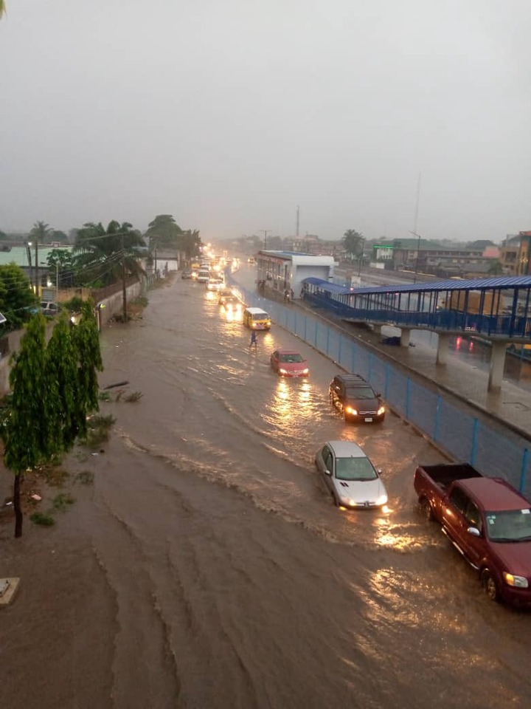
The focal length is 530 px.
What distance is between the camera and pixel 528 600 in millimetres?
8664

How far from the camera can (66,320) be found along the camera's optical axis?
9992mm

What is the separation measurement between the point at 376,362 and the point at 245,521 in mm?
18858

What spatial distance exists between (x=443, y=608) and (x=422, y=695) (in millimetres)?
2206

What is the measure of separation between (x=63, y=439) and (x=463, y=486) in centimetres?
794

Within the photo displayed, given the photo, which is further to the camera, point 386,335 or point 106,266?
point 106,266

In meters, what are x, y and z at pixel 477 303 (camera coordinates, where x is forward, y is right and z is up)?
(43.53, 17.29, 4.18)

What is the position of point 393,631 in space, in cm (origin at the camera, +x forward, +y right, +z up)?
(839, 201, -434)

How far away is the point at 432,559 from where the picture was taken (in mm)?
10562

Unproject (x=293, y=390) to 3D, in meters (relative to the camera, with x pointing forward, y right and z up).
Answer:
(23.84, 1.27, -1.60)

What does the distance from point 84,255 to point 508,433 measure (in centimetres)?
4327

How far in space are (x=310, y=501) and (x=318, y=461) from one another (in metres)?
1.79

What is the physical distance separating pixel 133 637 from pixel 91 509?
486 cm

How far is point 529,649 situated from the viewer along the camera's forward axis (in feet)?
26.4

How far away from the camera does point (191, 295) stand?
6481 cm

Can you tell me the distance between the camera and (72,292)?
45.3 m

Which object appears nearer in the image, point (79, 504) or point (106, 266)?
point (79, 504)

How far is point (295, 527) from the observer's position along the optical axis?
11672 mm

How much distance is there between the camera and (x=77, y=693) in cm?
707

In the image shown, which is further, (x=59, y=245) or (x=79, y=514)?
(x=59, y=245)

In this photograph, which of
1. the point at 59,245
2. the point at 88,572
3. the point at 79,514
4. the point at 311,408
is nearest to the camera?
the point at 88,572

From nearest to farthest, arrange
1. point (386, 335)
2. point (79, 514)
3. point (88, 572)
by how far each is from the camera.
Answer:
point (88, 572) → point (79, 514) → point (386, 335)

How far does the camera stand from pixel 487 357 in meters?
34.8
